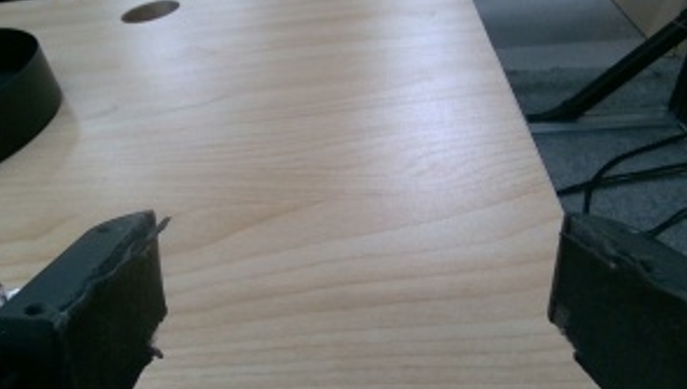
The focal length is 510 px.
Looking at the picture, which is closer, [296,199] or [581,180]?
[296,199]

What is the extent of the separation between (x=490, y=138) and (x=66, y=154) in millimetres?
213

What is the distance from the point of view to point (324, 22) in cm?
35.6

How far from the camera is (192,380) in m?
0.15

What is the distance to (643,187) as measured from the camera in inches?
44.73

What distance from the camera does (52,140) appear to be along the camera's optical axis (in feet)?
0.89

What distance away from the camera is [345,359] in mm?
151

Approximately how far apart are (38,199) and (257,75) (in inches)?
5.47

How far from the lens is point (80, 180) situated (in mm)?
239

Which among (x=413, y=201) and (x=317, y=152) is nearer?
(x=413, y=201)

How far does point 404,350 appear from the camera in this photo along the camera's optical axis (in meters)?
0.15

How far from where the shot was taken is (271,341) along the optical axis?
0.16 m

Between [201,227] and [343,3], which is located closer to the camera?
[201,227]

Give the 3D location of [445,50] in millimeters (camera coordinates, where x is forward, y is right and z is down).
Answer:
(302, 59, -84)

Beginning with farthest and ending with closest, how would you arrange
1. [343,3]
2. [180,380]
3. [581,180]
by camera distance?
[581,180]
[343,3]
[180,380]

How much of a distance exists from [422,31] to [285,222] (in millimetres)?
184

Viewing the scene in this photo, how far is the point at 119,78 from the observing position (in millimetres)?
326

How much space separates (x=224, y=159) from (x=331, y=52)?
0.12 metres

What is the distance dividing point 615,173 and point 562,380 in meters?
1.18

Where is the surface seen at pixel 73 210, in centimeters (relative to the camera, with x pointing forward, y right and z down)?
(22.1, -12.2, 0.7)

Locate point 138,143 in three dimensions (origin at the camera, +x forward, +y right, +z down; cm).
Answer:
(25.9, -10.7, -2.7)

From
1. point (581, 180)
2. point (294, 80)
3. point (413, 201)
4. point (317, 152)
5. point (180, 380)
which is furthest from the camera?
point (581, 180)

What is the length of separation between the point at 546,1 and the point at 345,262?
207.4 cm
